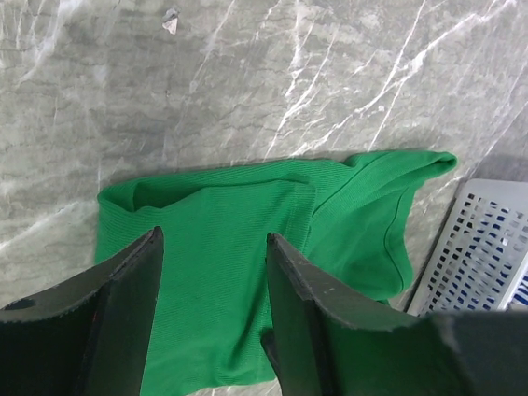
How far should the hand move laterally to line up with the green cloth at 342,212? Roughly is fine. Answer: 10 cm right
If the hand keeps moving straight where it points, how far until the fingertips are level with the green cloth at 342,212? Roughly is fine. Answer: 11 cm
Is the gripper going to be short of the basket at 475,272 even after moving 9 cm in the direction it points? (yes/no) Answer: yes
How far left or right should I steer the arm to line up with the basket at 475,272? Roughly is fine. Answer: 29 cm right
